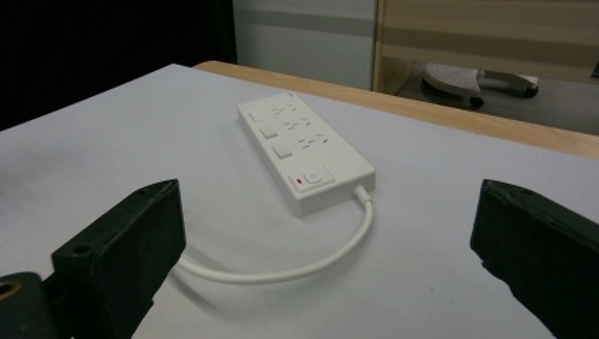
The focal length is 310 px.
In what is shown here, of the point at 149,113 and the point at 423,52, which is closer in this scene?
the point at 149,113

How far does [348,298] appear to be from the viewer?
0.22m

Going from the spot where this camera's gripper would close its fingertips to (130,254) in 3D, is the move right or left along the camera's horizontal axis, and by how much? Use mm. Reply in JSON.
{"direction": "left", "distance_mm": 46}

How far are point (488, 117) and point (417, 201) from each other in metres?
0.24

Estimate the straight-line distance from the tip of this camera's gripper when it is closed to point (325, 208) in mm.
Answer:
185

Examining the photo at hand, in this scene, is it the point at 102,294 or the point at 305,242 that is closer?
the point at 102,294

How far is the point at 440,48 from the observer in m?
1.32

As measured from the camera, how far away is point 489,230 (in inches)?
3.28

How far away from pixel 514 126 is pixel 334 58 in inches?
51.23

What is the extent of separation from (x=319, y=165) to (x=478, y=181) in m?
0.16

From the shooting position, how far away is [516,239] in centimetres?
7.5

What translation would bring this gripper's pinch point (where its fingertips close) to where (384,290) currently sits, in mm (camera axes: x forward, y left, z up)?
(114, -55, -81)

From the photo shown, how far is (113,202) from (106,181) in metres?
0.05

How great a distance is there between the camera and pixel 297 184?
28.7 cm

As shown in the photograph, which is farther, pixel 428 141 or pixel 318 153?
pixel 428 141

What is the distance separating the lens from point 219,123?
444 mm

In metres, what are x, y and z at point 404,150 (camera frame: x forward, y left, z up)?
(0.359, -0.125, 0.023)

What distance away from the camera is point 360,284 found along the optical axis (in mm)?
231

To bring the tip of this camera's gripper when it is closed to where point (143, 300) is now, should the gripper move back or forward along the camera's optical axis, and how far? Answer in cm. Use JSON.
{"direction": "back", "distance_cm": 4.0}

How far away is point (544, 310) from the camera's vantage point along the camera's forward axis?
69 mm

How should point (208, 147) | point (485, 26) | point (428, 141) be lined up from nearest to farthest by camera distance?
point (428, 141)
point (208, 147)
point (485, 26)

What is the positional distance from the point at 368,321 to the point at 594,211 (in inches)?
9.12

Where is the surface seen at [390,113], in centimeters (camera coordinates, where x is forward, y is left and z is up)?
(42.7, -12.9, 7.9)

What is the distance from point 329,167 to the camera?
0.996 feet

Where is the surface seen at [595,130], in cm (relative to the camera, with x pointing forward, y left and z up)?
(143.0, -139.4, 18.6)

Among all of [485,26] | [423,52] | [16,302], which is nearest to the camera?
[16,302]

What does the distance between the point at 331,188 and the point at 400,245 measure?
77 millimetres
